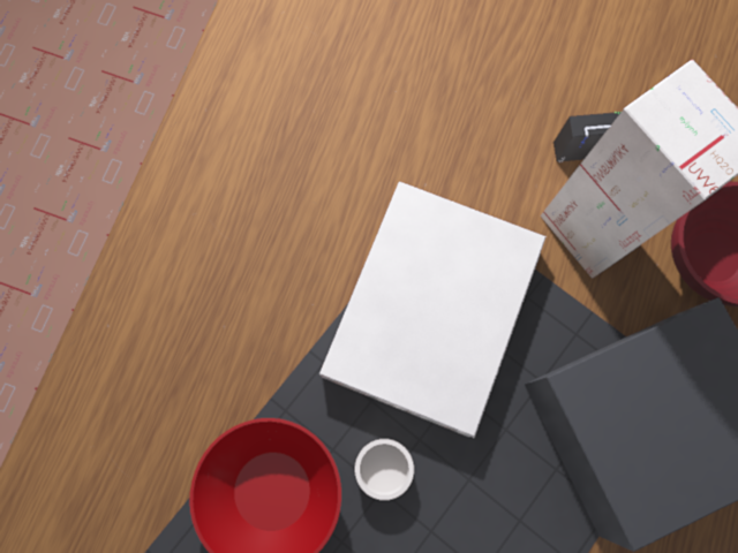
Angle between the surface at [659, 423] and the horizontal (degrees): 0
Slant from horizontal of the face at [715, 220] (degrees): 43
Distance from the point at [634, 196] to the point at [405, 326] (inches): 7
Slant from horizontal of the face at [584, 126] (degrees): 0
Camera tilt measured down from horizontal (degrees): 77
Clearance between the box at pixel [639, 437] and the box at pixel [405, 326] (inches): 1
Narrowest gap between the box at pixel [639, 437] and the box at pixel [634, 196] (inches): 2
